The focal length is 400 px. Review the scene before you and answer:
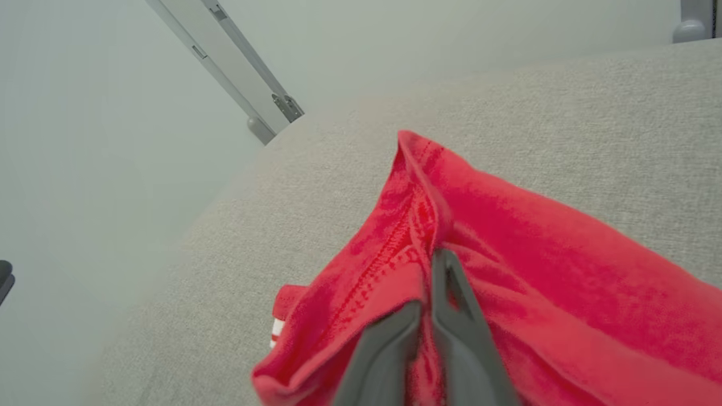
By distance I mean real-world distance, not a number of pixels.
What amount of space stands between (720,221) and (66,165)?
1.065 m

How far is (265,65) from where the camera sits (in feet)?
3.849

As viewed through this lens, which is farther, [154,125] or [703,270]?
[154,125]

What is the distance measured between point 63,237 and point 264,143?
53.7cm

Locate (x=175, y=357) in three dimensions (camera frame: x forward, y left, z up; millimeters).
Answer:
(365, 165, -139)

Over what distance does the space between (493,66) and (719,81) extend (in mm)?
529

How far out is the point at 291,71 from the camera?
44.30 inches

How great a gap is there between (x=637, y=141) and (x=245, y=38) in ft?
3.583

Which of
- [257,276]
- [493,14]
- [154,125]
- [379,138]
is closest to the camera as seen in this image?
[257,276]

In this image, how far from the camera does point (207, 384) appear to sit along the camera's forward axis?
31.6 centimetres

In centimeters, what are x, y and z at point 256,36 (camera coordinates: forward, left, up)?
(109.8, 26.8, 43.2)

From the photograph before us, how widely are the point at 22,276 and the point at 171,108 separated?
18.76 inches

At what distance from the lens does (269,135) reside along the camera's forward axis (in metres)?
1.232

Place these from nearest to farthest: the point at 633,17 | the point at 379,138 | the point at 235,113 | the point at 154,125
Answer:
the point at 379,138, the point at 633,17, the point at 154,125, the point at 235,113

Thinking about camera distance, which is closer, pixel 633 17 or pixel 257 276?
pixel 257 276

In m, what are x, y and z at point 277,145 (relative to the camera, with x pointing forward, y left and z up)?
(0.598, 0.118, 0.083)

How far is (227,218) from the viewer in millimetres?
500

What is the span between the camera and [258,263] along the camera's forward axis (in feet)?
1.249

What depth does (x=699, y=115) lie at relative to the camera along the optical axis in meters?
0.222

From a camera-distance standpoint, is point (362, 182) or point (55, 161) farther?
point (55, 161)

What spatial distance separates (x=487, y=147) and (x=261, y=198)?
275 millimetres

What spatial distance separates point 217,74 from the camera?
3.656 feet

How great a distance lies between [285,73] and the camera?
3.770 ft
